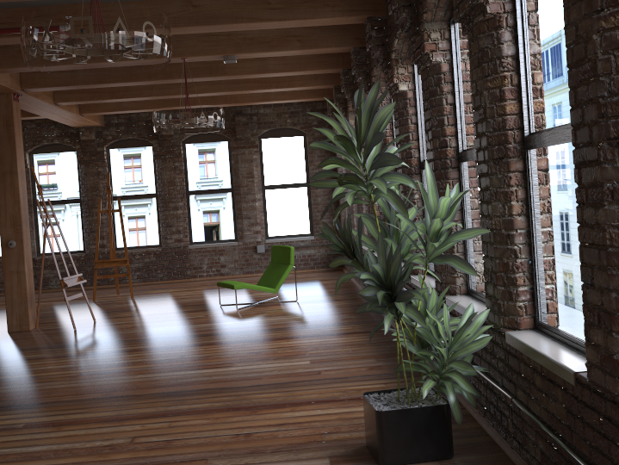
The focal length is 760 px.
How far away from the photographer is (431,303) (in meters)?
4.51

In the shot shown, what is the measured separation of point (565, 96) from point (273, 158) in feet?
38.2

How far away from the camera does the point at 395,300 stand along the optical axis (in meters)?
4.13

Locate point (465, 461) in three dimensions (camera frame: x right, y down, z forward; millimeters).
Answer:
(846, 1239, 4173)

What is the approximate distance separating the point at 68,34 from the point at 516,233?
255cm

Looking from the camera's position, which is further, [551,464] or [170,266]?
[170,266]

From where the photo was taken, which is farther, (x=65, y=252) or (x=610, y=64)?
(x=65, y=252)

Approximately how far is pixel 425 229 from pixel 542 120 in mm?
814

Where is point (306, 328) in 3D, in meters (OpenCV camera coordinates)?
(-0.04, 1.08, 8.64)

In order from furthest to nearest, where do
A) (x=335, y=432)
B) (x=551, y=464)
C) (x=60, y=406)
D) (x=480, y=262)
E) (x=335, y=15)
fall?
(x=335, y=15)
(x=60, y=406)
(x=480, y=262)
(x=335, y=432)
(x=551, y=464)

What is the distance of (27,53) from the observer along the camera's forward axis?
13.0ft

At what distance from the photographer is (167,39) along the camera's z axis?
163 inches

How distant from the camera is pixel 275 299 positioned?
1131cm

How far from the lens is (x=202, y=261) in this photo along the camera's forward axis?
14.8 meters

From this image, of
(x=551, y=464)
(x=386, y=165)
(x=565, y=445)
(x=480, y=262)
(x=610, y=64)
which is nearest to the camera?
(x=610, y=64)

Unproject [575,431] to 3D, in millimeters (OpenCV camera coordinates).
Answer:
(1125, 842, 3244)

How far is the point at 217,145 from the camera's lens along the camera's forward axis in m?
14.9

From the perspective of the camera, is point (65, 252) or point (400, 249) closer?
point (400, 249)

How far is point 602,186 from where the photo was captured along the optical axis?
276 centimetres

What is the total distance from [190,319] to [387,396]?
5.74 m

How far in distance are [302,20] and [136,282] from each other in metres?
8.93

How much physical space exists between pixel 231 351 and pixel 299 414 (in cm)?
245

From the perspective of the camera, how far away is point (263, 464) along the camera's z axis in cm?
436
